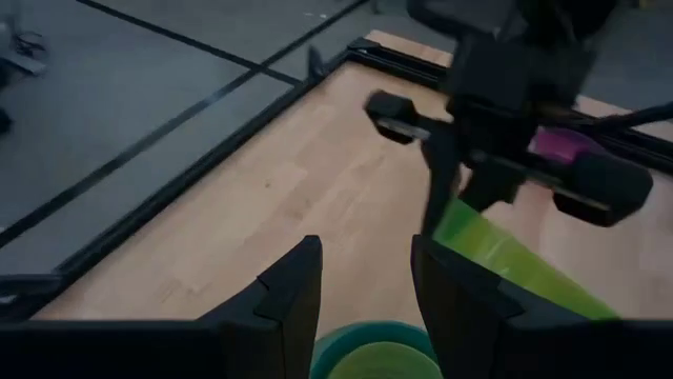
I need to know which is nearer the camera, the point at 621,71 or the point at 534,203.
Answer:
The point at 534,203 is the nearer one.
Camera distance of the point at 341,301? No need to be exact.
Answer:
About 16 inches.
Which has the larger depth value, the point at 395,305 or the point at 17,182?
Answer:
Farther: the point at 17,182
